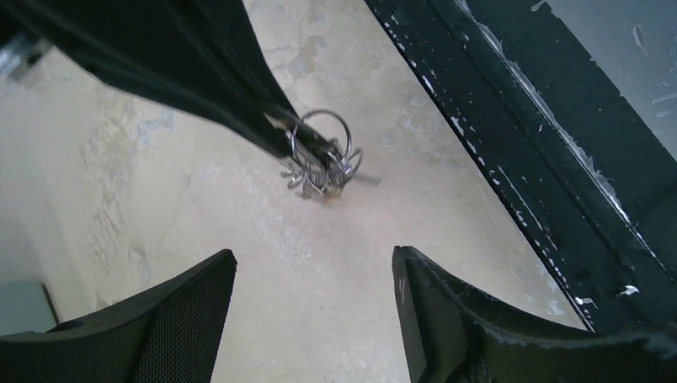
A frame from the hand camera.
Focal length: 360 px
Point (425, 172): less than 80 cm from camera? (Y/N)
Y

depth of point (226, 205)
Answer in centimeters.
37.6 cm

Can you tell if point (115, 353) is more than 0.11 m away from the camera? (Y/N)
N

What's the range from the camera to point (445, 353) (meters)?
0.082 m

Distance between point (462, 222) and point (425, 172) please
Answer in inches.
2.1 in

